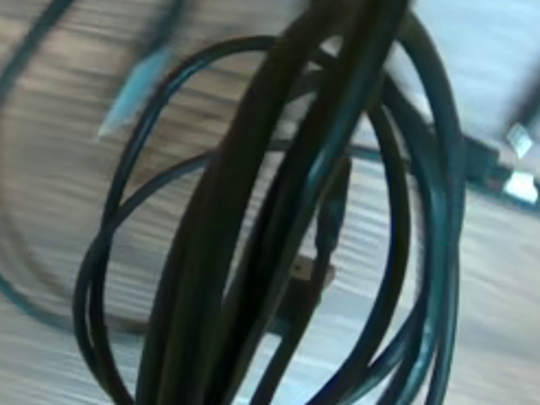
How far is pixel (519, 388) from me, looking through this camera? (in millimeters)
I'd estimate 268 millimeters.
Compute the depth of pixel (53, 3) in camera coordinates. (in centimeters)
I'd say 23.7 centimeters.
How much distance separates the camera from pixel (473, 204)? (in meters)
Pixel (473, 204) sits about 0.252 meters away.
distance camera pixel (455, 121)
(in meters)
0.241 meters.
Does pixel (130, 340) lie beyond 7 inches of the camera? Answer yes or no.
Yes.
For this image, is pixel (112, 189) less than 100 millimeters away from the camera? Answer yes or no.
No.
